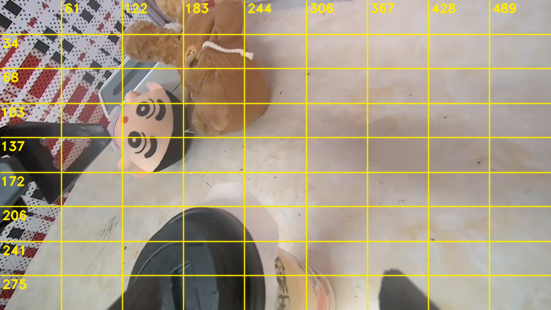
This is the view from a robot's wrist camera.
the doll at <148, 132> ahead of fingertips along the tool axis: 0.312 m
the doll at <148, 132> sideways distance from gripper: left 0.177 m
